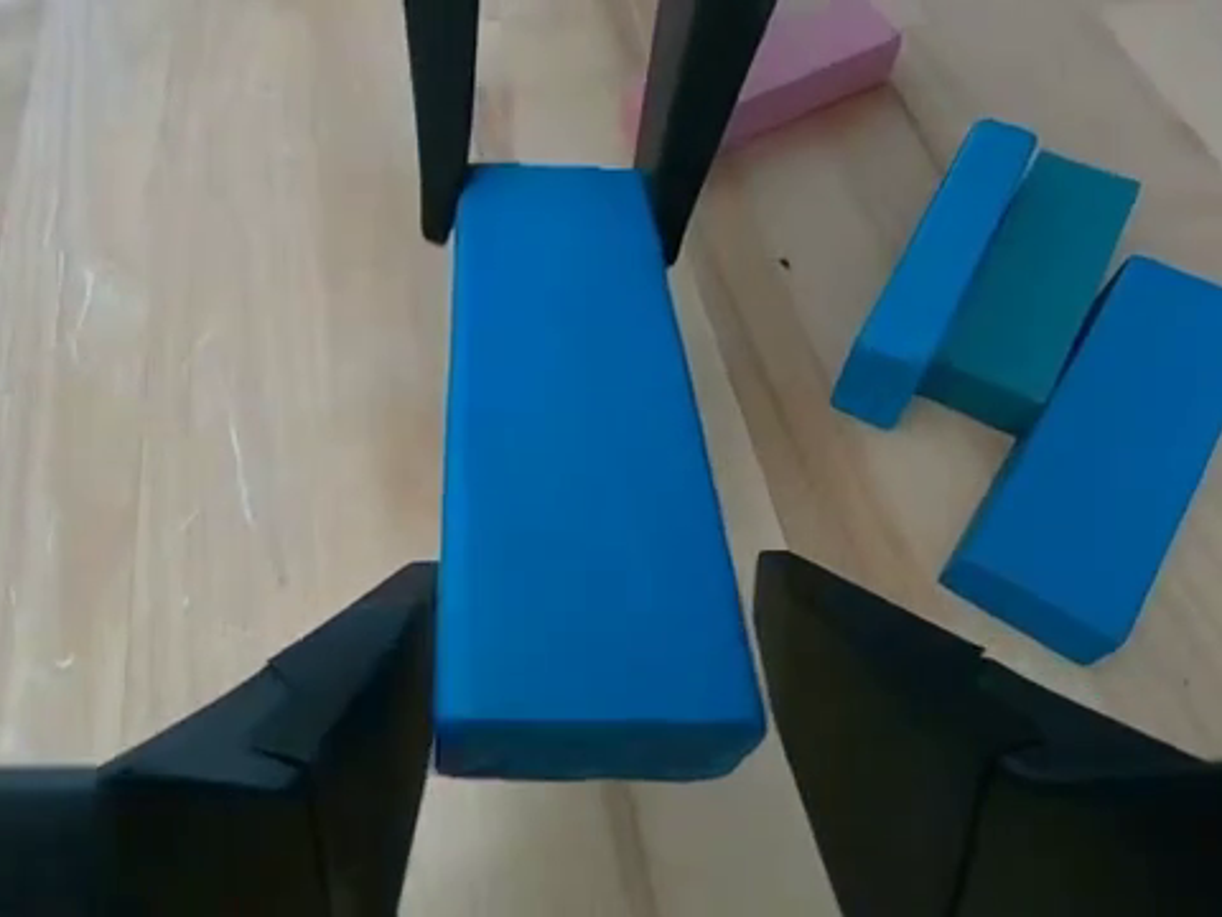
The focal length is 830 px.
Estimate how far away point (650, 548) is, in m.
0.091
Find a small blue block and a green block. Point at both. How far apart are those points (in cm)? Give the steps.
Small blue block: at (902, 332), depth ≈ 16.9 cm
Green block: at (1039, 278), depth ≈ 18.1 cm
Offset in the image plane ≈ 3.9 cm
Depth offset = 18.1 - 16.9 = 1.2 cm
Straight-line distance = sqrt(offset in the image plane^2 + depth offset^2) = sqrt(3.9^2 + 1.2^2) = 4.1 cm
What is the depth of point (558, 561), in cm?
8.9
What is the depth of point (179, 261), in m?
0.224
